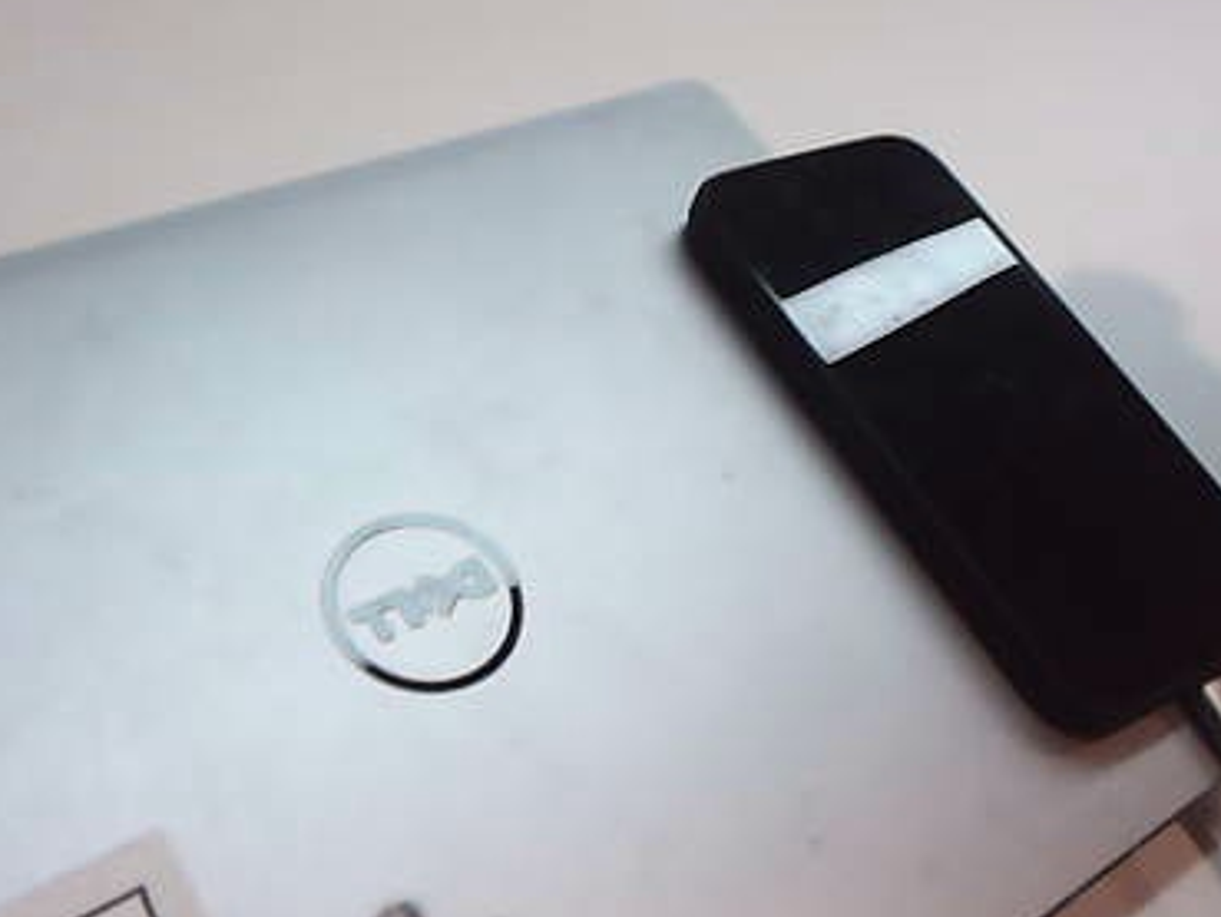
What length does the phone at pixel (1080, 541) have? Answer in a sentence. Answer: At its longest, the phone at pixel (1080, 541) measures roughly 6.3 inches.
